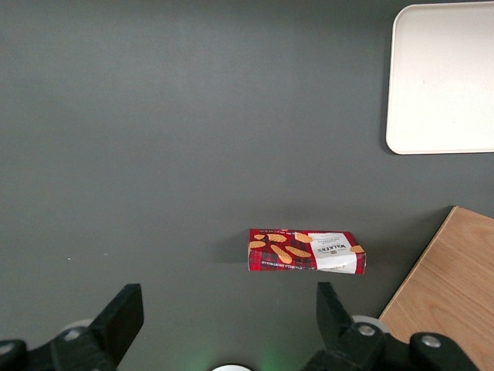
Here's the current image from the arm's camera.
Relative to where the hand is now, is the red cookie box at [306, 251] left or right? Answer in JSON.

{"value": "right"}

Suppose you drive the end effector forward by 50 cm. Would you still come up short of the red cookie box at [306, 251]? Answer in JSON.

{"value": false}

